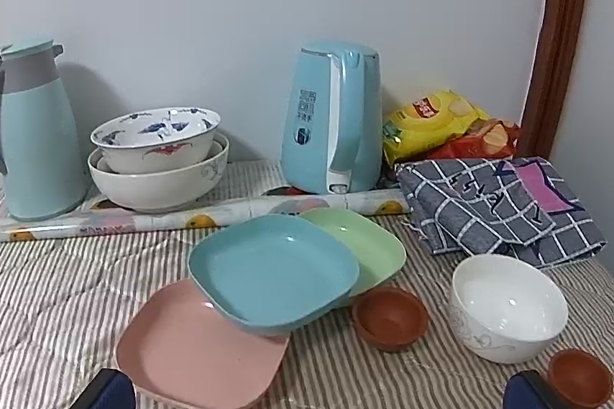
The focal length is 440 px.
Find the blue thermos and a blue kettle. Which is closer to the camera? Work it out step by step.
Blue thermos: pixel (29, 128), depth ~ 46.1 cm
Blue kettle: pixel (331, 118), depth ~ 54.4 cm
Depths: 46.1 < 54.4
Closer to the camera: blue thermos
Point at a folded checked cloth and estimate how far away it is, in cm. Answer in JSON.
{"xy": [500, 204], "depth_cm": 55.9}
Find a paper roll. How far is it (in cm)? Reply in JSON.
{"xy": [183, 216], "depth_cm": 52.5}
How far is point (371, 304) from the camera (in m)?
0.42
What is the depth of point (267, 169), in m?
0.68
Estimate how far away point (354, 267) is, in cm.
40.3
